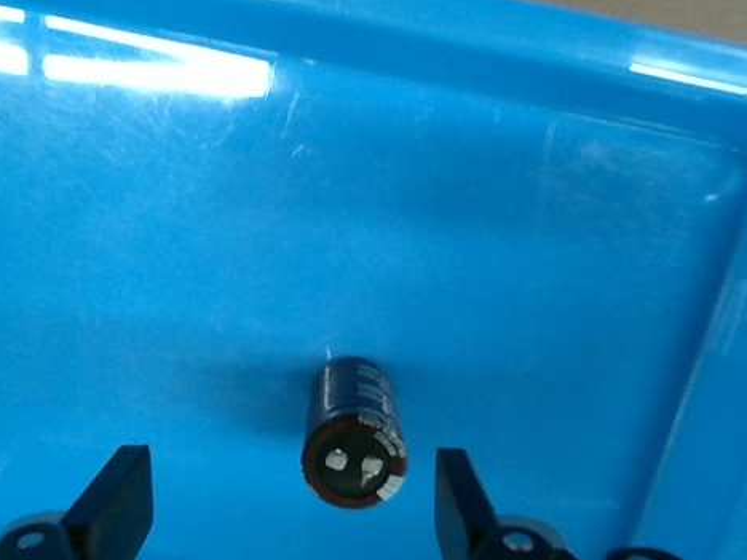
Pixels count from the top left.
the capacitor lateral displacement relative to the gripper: Right by 17 millimetres
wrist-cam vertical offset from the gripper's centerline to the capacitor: Up by 8 millimetres
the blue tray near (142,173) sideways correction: Left by 52 millimetres
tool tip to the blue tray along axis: 47 millimetres
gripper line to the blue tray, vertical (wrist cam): Up by 87 millimetres
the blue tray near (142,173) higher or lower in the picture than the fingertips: Higher
